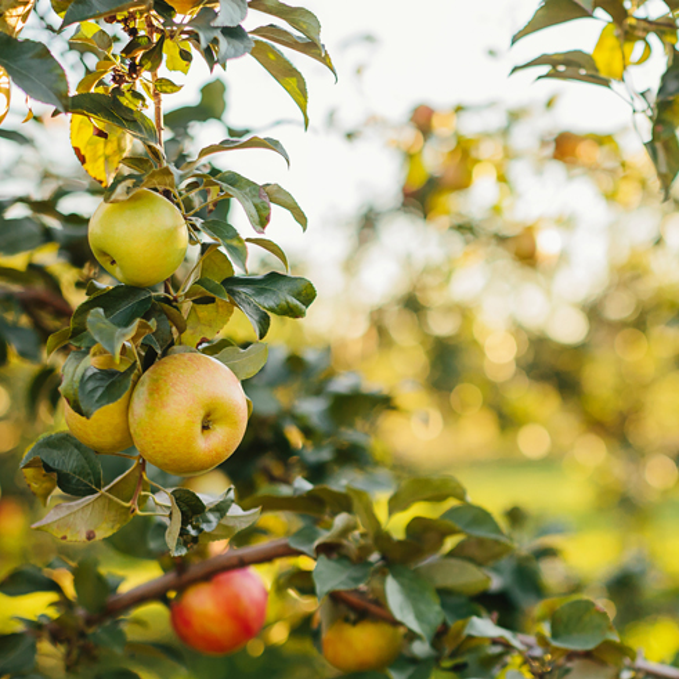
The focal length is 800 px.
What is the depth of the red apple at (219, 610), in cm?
102.4
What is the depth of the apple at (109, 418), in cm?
65.7
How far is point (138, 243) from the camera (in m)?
0.627
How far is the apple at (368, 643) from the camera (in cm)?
96.4
